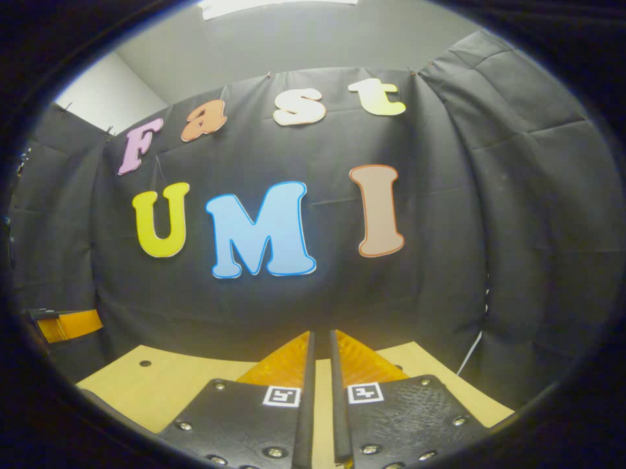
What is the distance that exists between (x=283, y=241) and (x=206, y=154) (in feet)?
1.442

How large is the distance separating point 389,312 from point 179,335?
0.765 meters

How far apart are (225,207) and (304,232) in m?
0.253

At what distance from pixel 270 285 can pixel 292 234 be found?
177 mm

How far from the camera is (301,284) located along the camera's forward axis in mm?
583

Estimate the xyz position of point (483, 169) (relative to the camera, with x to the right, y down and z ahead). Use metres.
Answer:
(0.517, -0.245, 0.476)

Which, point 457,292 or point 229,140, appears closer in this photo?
point 457,292

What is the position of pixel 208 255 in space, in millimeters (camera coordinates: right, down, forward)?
(-323, 68, 612)

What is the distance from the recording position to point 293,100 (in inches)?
24.25

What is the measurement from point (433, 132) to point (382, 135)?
18.0cm

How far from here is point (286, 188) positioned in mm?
590

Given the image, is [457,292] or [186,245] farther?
[186,245]

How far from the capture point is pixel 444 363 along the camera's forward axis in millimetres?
545

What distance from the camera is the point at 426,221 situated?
56.4 cm

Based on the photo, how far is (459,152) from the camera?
0.533m

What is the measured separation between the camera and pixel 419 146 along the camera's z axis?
0.568 meters

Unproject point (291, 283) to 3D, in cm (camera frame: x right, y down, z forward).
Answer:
(-6.1, 15.5, 58.5)

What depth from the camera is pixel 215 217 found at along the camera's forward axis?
0.604 meters

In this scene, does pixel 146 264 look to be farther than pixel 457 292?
Yes

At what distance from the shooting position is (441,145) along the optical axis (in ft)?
1.790

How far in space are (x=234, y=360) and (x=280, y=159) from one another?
2.538ft
